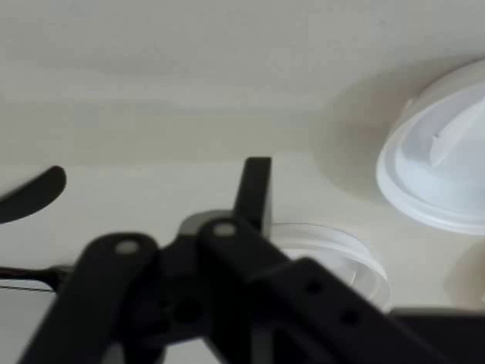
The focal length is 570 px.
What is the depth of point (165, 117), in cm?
21.8
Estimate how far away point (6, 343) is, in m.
0.372
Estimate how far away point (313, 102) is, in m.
0.207
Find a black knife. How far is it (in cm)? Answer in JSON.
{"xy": [37, 193], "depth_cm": 26.1}
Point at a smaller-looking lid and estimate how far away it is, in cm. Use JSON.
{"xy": [304, 240], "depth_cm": 26.6}
